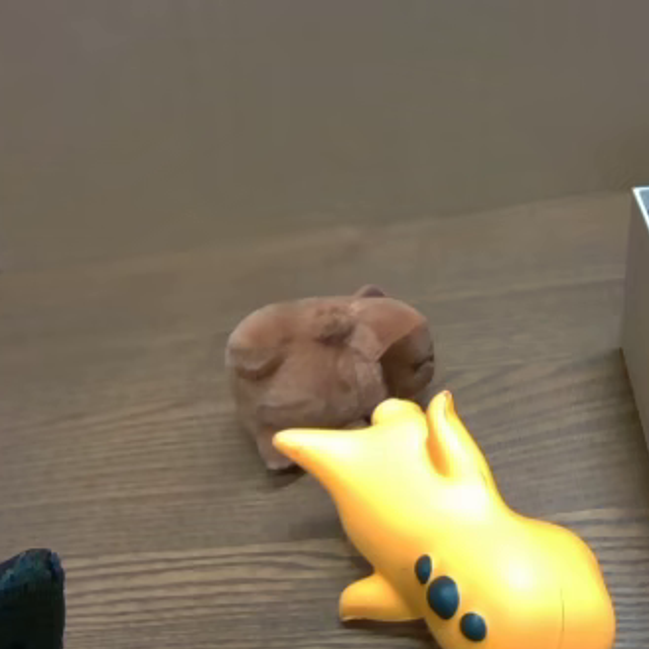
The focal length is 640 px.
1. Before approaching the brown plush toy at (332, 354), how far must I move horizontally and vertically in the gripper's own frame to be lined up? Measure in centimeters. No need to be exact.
left: 3; down: 7
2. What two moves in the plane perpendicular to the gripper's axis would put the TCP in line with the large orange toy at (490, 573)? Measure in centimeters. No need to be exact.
right: 3; down: 8
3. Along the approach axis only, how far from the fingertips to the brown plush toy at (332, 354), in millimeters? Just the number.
223
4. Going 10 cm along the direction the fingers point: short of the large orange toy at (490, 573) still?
no
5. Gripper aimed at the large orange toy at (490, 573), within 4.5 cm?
no
